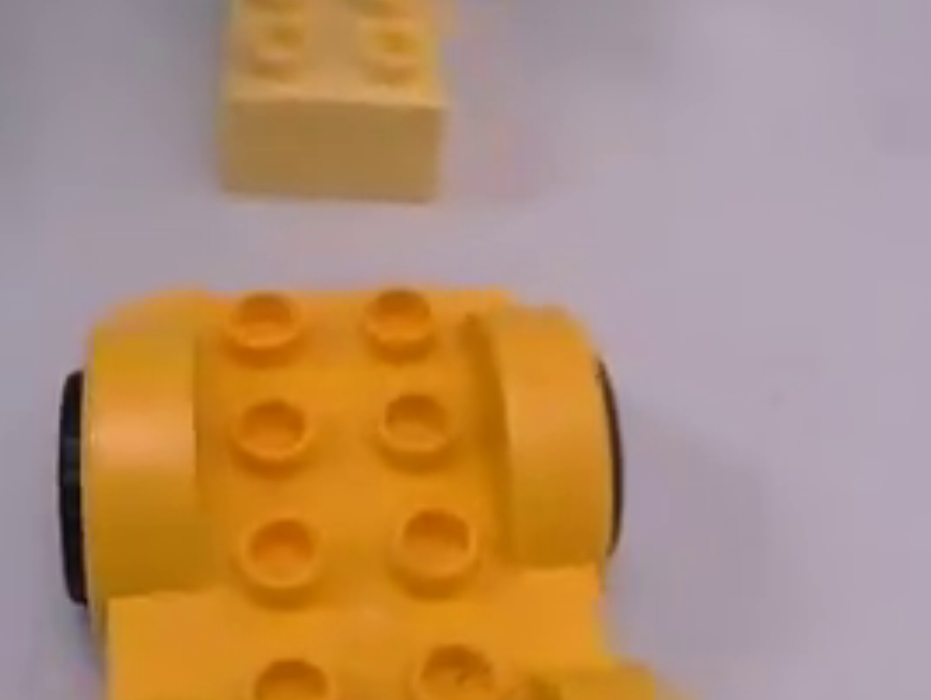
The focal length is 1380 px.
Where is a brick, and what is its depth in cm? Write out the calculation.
Pixel: (334, 78)
Endpoints: (220, 71), (444, 87)
Span in pixels = √((444 - 220)² + (87 - 71)²) = 225 px
Actual span ≈ 3.3 cm
Distance from the camera = focal length × actual span / span in pixels = 1380 × 3.3 / 225 = 20.2 cm
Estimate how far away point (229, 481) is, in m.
0.15
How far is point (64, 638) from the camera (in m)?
0.16
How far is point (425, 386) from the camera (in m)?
0.16
